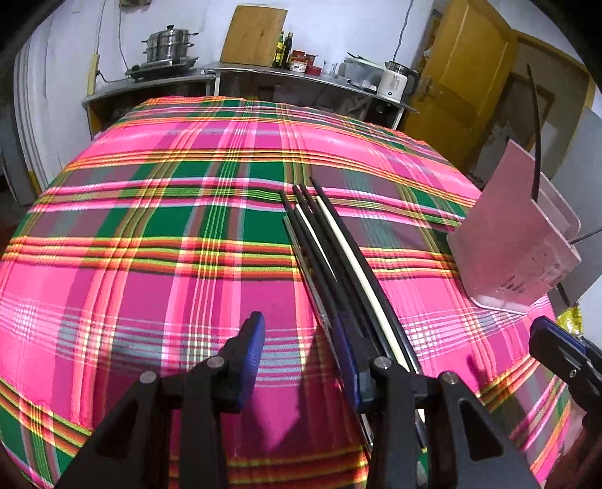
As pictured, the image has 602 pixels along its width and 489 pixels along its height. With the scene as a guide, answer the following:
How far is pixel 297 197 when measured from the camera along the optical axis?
0.665 ft

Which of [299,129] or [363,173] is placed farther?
[299,129]

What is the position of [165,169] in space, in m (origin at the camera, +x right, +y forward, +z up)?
(-0.134, 0.195, 0.090)

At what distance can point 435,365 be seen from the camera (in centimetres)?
12.5

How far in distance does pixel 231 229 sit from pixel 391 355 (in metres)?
0.137

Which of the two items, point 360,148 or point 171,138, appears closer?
point 171,138

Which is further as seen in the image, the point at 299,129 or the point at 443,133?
the point at 443,133

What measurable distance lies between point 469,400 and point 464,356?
0.112 m

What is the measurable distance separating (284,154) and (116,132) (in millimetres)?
289

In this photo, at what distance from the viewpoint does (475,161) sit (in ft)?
7.756

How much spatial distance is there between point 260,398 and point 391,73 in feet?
4.592

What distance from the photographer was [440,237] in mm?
223

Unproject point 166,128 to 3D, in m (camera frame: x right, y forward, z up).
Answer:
(-0.193, 0.262, 0.192)

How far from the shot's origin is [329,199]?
212 mm

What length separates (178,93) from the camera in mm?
812

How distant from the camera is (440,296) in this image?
0.164 m

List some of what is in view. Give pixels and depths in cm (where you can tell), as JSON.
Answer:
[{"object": "chopsticks", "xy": [338, 260], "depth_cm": 16.4}, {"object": "counter", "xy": [251, 68], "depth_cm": 82.5}, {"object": "pink basket", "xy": [515, 241]}]

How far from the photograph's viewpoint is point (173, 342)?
0.350 feet
